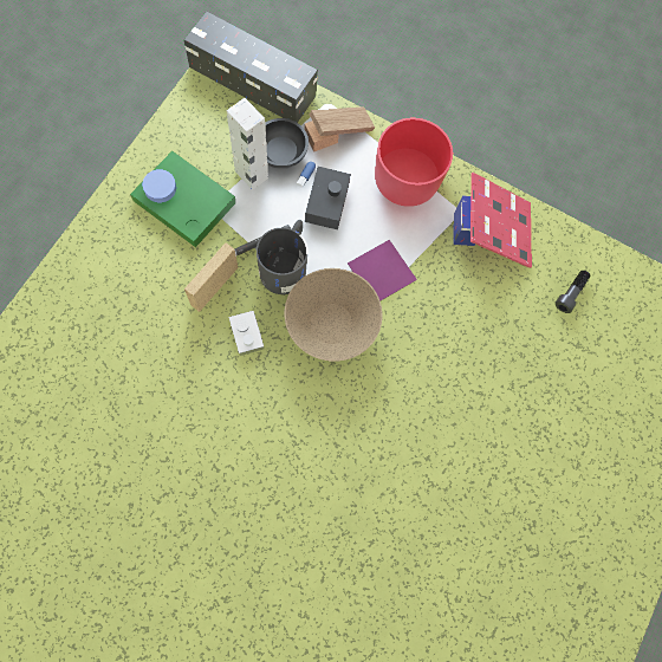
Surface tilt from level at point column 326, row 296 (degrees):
50
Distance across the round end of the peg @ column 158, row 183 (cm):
5.3
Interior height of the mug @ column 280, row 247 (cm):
8.7
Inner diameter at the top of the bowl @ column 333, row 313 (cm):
14.8
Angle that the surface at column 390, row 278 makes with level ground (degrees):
0
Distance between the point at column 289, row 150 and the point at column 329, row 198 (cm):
12.8
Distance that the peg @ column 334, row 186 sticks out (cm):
1.5
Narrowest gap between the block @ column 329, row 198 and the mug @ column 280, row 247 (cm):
2.7
